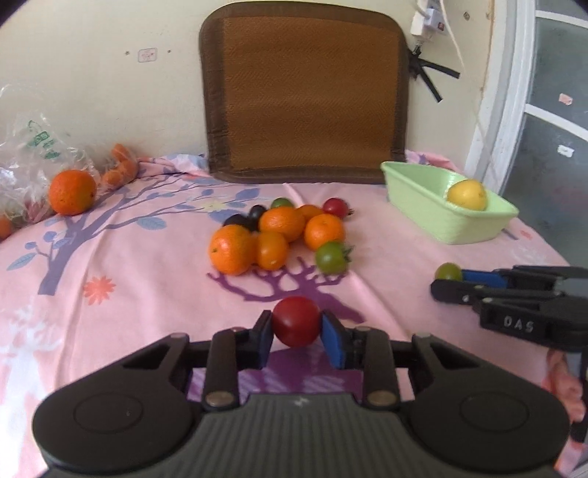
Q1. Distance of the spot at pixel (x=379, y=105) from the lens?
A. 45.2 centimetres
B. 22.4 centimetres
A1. A.

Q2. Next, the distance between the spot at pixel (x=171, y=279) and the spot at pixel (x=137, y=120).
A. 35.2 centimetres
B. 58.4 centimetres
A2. A.

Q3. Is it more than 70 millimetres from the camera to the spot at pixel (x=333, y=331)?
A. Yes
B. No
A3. A.

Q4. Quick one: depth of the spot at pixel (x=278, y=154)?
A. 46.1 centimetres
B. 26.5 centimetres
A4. A.

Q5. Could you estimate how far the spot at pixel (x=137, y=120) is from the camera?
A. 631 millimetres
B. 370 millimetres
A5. B.

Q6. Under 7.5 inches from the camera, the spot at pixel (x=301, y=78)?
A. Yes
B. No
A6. B.

